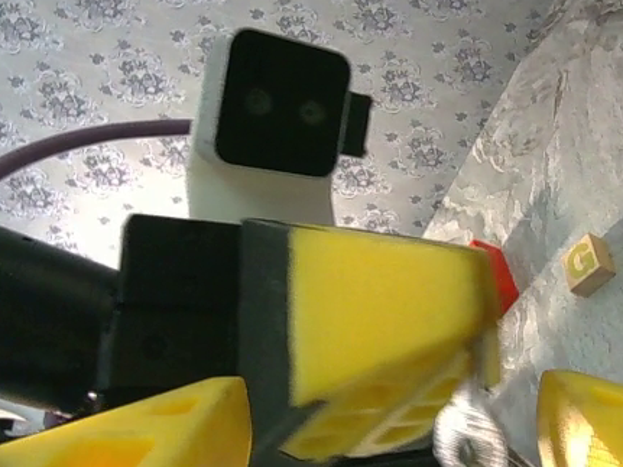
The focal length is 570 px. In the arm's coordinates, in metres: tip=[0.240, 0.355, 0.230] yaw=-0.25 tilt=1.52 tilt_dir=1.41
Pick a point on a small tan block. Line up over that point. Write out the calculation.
Small tan block: at (586, 262)
Spot straight below the gripper: right of the picture
Gap right in the picture ~ -0.069 m
Gap up in the picture ~ 0.226 m
Picture right, in the arm's axes = (cos(yaw), sin(yaw)) = (cos(-0.25), sin(-0.25)) = (0.969, -0.247)
Picture up, in the arm's axes = (-sin(yaw), cos(yaw)) = (0.247, 0.969)
Move = gap right * picture right + gap up * picture up = -0.069 * (0.969, -0.247) + 0.226 * (0.247, 0.969) = (-0.011, 0.236) m
Target = tip + move = (0.240, 0.355) + (-0.011, 0.236) = (0.229, 0.591) m
Distance to move = sqrt((-0.011)**2 + 0.236**2) = 0.236 m
Already lined up (within 0.02 m)? 0.236 >= 0.02, so no
